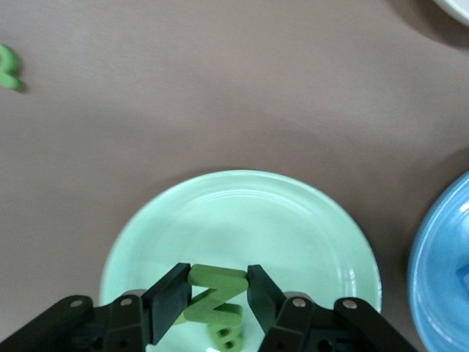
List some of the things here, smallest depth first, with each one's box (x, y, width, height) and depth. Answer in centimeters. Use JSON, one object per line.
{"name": "light green plate", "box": [100, 170, 281, 182], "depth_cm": 21.6}
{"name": "blue plate", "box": [408, 172, 61, 180], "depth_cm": 21.7}

